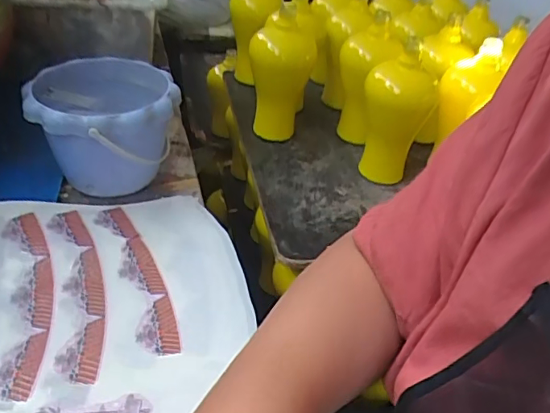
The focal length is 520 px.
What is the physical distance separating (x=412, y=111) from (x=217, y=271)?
0.392 meters

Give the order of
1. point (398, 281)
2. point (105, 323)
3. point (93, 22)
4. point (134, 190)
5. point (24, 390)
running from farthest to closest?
point (93, 22) → point (134, 190) → point (105, 323) → point (24, 390) → point (398, 281)

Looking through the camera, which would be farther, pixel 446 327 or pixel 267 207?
pixel 267 207

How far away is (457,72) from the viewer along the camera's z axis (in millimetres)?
758

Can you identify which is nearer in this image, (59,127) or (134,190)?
(59,127)

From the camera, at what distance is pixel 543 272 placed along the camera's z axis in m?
0.225

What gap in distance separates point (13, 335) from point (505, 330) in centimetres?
37.3

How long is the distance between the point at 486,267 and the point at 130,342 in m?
0.301

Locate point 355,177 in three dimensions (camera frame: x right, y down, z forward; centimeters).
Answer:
(12.6, -4.5, 81.6)

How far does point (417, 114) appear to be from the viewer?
74.0cm

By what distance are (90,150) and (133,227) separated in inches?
3.49

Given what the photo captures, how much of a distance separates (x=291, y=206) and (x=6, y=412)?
1.443 ft

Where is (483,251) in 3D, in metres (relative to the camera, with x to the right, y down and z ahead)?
(0.100, 0.021, 0.250)

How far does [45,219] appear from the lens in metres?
0.521

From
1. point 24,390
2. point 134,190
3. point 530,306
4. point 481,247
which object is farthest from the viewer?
point 134,190

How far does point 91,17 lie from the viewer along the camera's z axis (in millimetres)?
695

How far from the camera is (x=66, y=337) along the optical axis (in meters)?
0.428

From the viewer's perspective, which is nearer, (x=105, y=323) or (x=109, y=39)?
(x=105, y=323)

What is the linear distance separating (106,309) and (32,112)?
207 millimetres

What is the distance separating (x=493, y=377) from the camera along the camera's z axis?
0.752ft

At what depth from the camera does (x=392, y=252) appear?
0.323 meters

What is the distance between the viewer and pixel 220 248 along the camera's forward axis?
53.9 cm

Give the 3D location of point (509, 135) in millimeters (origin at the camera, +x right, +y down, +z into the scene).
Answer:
(109, -33, 242)
